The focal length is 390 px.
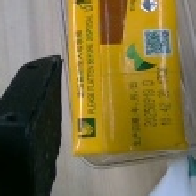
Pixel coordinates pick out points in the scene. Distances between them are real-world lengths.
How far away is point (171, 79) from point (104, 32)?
0.097ft

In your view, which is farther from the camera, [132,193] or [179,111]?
[132,193]

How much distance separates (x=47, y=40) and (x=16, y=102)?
18.4 centimetres

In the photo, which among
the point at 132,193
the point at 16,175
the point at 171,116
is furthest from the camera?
the point at 132,193

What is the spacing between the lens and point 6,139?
0.072 metres

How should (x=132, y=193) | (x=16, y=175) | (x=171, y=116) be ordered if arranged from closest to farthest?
(x=16, y=175), (x=171, y=116), (x=132, y=193)

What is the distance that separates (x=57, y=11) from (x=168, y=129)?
154 mm

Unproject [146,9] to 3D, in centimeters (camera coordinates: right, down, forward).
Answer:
(1.8, -3.2, 13.8)

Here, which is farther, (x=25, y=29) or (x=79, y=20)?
(x=25, y=29)

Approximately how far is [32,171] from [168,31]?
8.3 cm

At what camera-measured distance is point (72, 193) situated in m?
0.248

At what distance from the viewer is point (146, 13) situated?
138 mm

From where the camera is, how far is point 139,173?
0.244 m

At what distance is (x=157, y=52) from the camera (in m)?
0.136

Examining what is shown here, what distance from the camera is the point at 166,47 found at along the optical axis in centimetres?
13.6

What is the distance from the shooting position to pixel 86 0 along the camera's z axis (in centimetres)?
14.2

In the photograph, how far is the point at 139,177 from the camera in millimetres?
244

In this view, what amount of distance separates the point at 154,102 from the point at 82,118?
0.025 metres

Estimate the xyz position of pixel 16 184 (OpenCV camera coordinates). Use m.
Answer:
(-0.015, 0.015, 0.073)

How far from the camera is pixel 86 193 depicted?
0.809 feet

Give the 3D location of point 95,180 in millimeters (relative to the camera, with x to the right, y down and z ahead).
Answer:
(-1, 51, 247)

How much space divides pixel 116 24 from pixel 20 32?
137 mm
